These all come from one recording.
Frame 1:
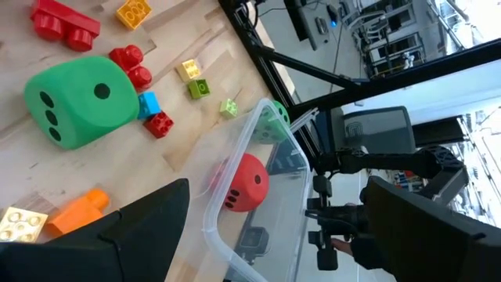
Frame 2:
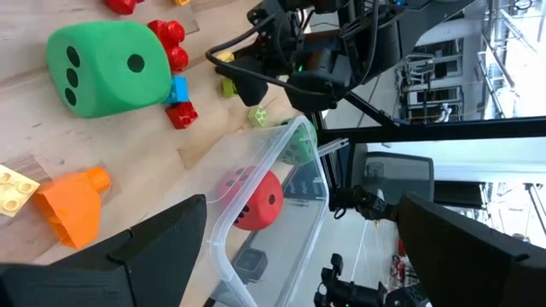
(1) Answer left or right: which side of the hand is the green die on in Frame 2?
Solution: Left
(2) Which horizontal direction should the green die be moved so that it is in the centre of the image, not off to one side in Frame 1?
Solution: Right
